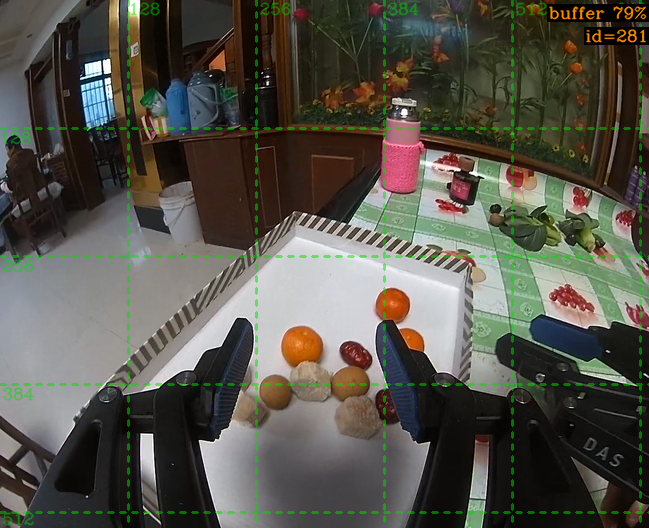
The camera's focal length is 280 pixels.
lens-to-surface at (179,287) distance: 1.42 m
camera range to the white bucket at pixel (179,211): 1.64 m
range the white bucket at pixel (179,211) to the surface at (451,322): 1.80 m
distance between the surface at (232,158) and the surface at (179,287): 0.77 m
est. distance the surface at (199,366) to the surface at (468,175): 0.56 m
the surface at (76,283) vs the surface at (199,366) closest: The surface at (199,366)
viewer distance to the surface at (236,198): 1.49 m
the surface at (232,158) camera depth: 1.34 m
